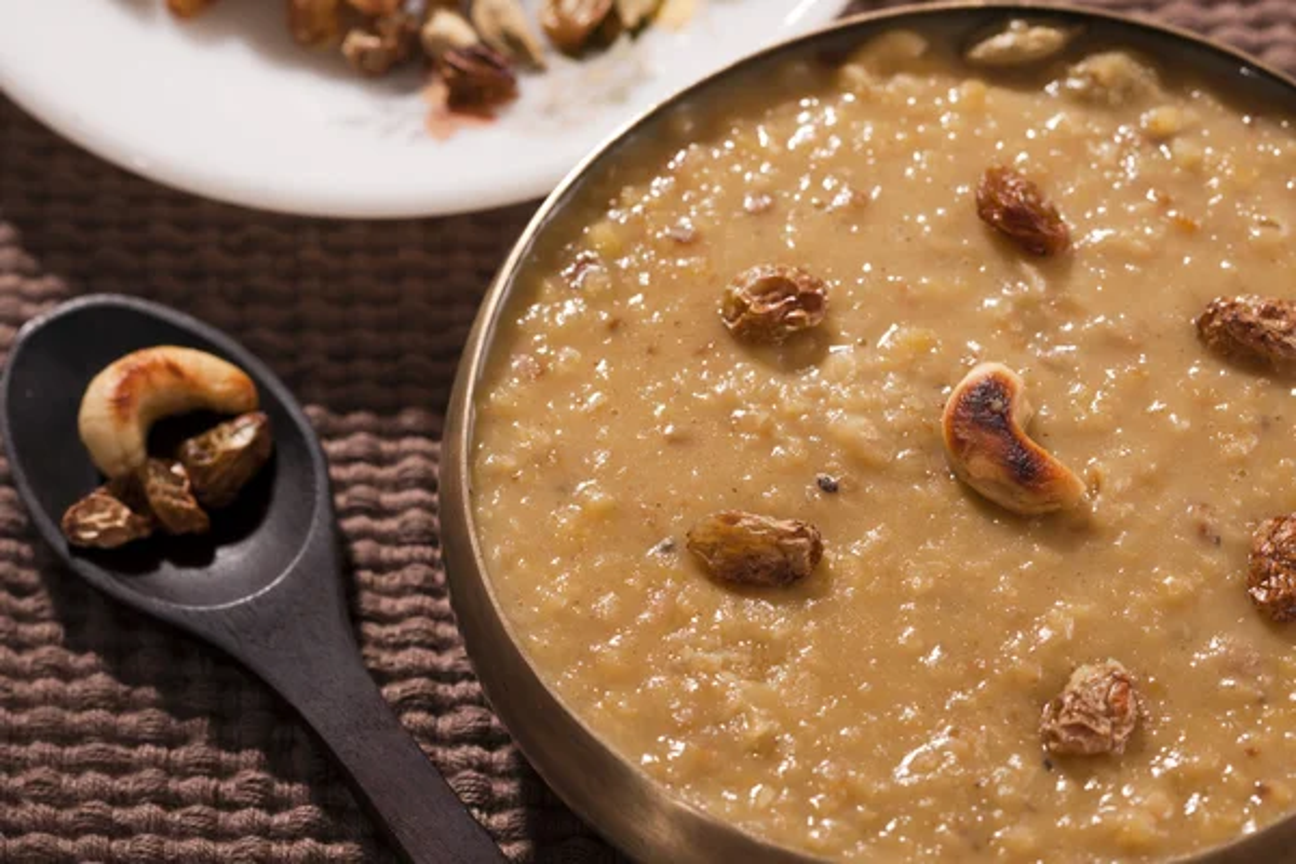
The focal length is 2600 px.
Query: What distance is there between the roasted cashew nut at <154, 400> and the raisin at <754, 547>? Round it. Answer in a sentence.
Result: It comes to 10 centimeters.
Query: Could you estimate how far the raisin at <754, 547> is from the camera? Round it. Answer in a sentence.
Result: That's 33 centimeters.
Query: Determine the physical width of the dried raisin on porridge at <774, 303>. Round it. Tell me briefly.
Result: About 1 centimeter.
